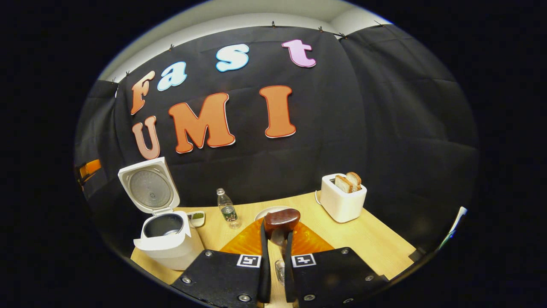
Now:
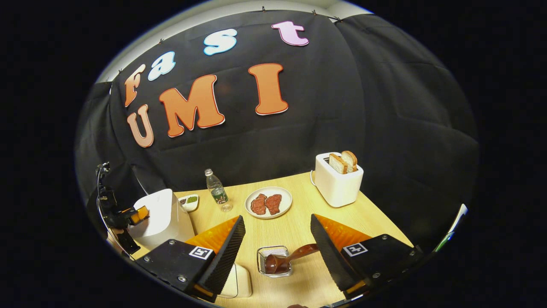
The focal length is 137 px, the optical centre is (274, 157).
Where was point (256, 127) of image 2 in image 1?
[265, 149]
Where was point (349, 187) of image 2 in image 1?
[354, 204]
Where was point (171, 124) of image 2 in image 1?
[180, 140]
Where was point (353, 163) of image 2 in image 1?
[357, 183]
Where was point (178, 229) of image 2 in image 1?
[191, 244]
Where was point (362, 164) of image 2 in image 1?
[365, 183]
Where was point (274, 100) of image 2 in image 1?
[283, 124]
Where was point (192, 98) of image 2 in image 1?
[204, 115]
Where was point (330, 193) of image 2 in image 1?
[337, 210]
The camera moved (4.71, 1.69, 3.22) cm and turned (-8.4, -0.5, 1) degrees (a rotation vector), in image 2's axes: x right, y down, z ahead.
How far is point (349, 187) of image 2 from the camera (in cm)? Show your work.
Match in image 1: (354, 204)
Lens distortion: too large to triangulate
Depth ~ 39.8 cm
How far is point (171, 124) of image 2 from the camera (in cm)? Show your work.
Match in image 1: (180, 140)
Lens distortion: too large to triangulate
Depth ~ 57.2 cm
